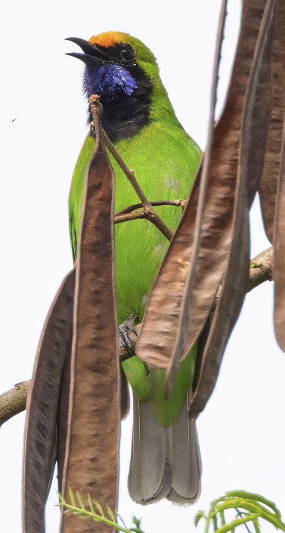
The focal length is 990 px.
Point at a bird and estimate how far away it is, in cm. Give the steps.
Position in the image: (143, 246)
Opposite edges: (118, 31), (172, 501)
Apparent span = √((172 - 118)² + (501 - 31)²) = 473 px
Actual span ≈ 16.5 cm
Depth = focal length × actual span / apparent span = 990 × 16.5 / 473 = 34.5 cm
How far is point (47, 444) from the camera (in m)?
0.207
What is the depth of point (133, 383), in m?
0.347
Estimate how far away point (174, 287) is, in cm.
19.0
